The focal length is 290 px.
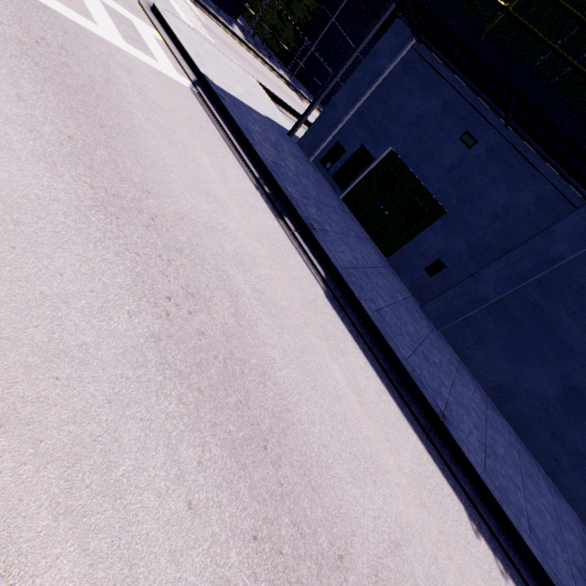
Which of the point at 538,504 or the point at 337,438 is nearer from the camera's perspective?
the point at 337,438

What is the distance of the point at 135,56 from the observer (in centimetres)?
671

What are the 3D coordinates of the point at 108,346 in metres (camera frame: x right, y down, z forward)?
(-1.64, 0.48, 2.61)

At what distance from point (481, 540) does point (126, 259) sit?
6.77 metres

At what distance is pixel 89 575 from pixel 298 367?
9.28 feet

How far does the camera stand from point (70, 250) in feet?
9.52

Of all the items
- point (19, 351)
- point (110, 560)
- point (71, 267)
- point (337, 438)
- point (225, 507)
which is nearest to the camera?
point (110, 560)

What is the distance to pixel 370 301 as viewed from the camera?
6.96 metres

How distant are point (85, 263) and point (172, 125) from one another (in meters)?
4.35

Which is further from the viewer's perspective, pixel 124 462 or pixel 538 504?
pixel 538 504

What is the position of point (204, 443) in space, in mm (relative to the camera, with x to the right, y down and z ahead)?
(-809, 1380, 2684)

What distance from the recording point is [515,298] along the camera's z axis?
851 centimetres

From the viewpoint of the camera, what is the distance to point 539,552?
527cm

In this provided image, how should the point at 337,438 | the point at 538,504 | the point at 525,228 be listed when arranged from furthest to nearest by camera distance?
the point at 525,228
the point at 538,504
the point at 337,438

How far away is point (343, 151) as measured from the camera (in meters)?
11.0

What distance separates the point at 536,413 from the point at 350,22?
3766 centimetres

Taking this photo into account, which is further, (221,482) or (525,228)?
(525,228)

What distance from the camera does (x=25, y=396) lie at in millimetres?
2043

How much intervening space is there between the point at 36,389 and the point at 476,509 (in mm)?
6737

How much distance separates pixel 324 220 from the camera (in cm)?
830

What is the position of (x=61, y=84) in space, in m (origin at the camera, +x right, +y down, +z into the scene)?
(-3.41, -3.07, 4.32)

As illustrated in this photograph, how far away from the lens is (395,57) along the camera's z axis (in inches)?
376

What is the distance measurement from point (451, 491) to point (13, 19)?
10292mm
